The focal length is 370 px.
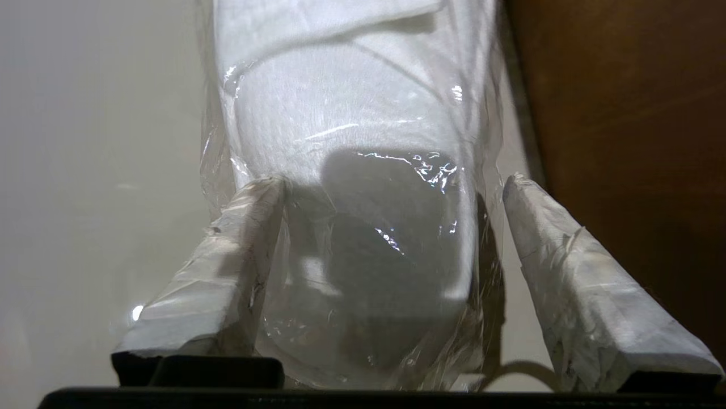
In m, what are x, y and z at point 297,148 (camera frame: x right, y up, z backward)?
(-0.024, 0.020, -0.130)

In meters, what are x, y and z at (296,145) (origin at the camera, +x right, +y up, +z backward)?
(-0.024, 0.021, -0.130)

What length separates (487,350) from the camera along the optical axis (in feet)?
0.502

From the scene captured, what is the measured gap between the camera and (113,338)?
165mm

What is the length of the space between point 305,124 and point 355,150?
0.020m

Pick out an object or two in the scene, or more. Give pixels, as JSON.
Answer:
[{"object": "brown wooden desk", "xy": [623, 113]}]

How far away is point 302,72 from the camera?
127 millimetres

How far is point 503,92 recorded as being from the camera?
0.162 meters

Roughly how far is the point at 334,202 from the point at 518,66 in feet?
0.350

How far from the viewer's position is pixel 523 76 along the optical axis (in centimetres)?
16.2

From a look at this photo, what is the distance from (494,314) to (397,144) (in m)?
0.084

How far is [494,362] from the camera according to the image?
152 millimetres

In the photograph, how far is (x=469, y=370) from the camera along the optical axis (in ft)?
0.507

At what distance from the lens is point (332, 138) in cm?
12.8
